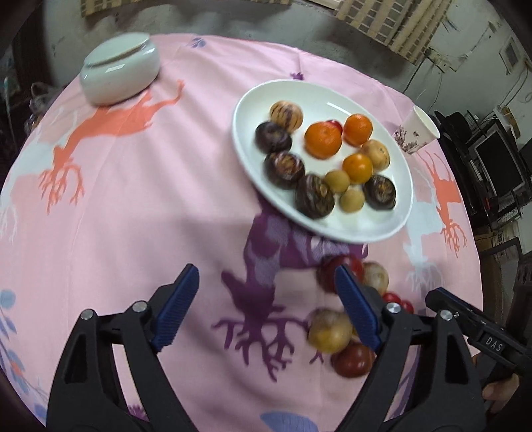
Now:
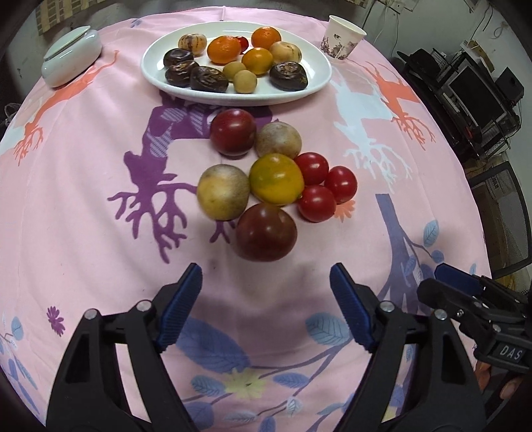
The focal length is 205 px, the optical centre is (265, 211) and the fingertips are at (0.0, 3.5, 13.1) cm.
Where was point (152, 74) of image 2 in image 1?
[246, 159]
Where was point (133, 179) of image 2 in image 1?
[237, 305]
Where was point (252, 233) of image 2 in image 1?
[350, 364]
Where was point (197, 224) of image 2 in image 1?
[301, 351]
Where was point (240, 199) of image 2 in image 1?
[346, 343]
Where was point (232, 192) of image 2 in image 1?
[344, 340]
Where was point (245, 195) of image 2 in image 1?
[349, 339]
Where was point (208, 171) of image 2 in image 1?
[326, 320]
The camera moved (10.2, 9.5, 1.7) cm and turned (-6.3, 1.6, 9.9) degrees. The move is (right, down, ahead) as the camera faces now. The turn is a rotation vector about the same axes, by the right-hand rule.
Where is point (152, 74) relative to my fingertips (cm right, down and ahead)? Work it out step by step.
In image 1: (246, 159)
Lens distortion: too large to triangulate
Estimated depth ~ 17.5 cm
Right of the camera ~ -13.5 cm
Down from the camera ~ -16.3 cm
Offset = (right, down, depth) - fingertips = (-13.5, -16.3, 17.5) - (0.0, 3.5, 13.1) = (-13.5, -19.8, 4.4) cm
If I closed now, would that point be between the fingertips? no
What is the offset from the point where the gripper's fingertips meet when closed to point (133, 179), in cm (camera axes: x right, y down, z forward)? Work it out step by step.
In image 1: (237, 305)
Lens distortion: too large to triangulate
Estimated depth ~ 15.1 cm
Right of the camera ~ -11.6 cm
Down from the camera ~ -2.8 cm
Offset = (right, down, depth) - fingertips = (-11.6, -2.8, 15.1) - (0.0, 3.5, 13.1) = (-11.6, -6.3, 2.0) cm
If I closed now, would that point be between the fingertips? no
